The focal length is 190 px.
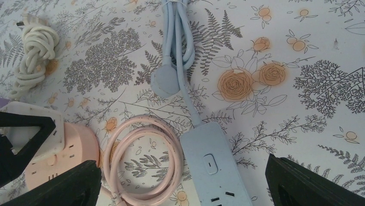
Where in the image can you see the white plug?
[48, 140]

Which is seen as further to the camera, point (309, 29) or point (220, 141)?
point (309, 29)

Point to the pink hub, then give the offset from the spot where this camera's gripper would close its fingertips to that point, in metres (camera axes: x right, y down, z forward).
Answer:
(68,156), offset (-0.145, 0.032, 0.134)

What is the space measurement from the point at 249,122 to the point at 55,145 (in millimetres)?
229

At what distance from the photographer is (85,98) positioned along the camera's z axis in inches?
11.27

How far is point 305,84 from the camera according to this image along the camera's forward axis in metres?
0.189

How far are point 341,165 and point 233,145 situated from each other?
0.094 m

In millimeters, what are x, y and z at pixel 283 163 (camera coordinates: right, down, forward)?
(47, 28, 86)

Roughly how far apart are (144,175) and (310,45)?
238 mm

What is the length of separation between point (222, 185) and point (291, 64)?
14.6 cm

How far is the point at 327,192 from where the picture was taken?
60 mm

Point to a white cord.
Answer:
(34,51)

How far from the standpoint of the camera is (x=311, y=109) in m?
0.182

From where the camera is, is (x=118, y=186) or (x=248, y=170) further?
(x=118, y=186)

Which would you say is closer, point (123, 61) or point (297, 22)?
point (297, 22)

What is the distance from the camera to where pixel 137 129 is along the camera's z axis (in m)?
0.238

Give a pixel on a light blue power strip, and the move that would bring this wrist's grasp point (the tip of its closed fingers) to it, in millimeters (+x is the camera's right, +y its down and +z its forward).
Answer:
(215, 167), offset (28, 25, 76)

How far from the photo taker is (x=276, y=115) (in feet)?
0.627

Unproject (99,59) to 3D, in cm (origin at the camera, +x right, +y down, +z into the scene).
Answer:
(-13.5, -7.3, 29.8)

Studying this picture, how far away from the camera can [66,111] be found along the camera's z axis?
11.49 inches

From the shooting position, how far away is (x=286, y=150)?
7.08 inches
